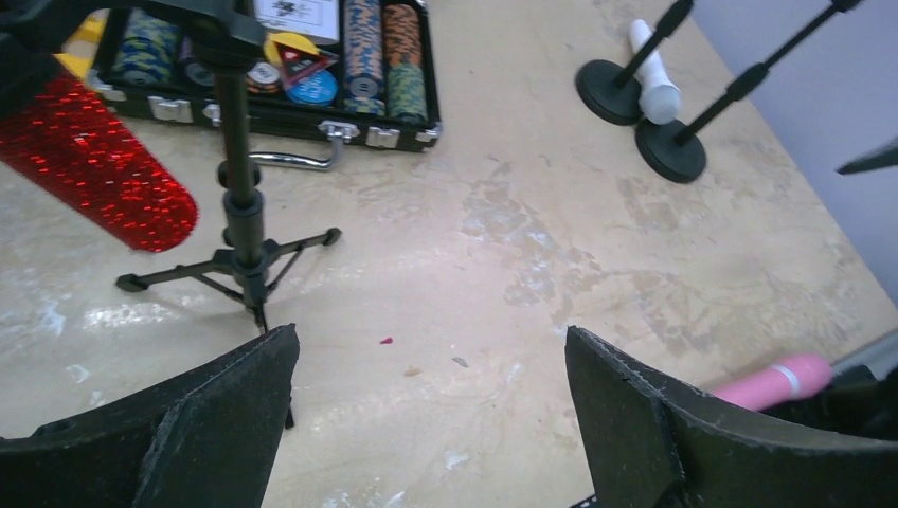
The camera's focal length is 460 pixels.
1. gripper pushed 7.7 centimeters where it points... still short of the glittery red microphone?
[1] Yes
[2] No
[2] No
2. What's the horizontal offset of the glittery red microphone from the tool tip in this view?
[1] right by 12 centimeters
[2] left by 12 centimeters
[2] left by 12 centimeters
